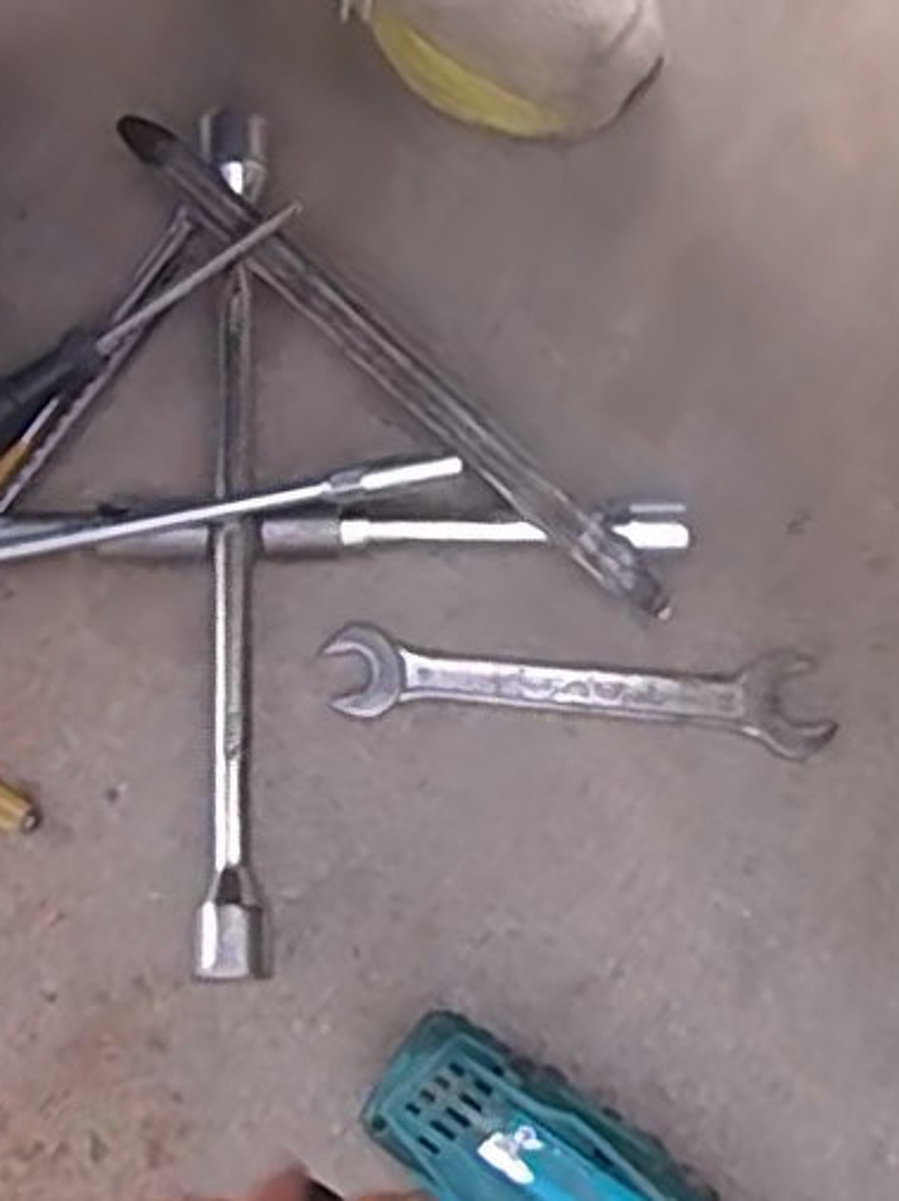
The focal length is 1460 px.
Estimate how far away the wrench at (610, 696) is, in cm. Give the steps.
Edges: (341, 693), (839, 729)
True size across the line of sight ≈ 19.4 cm
Size in the image = √((839 − 341)² + (729 − 693)²) = 499 px
Depth = focal length × true size ÷ size in the image = 1460 × 19.4 ÷ 499 = 56.8 cm
